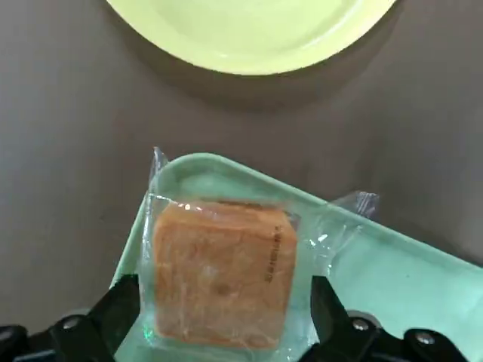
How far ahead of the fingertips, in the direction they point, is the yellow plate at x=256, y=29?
2.4 cm
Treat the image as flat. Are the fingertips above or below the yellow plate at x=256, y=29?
Below
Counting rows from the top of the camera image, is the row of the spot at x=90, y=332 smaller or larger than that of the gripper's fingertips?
Larger
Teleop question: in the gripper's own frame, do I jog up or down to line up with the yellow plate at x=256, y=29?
Up
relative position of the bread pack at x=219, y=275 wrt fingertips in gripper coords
Left 0.3 cm / up 0.7 cm / back 1.0 cm
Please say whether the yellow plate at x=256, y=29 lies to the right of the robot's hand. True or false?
True
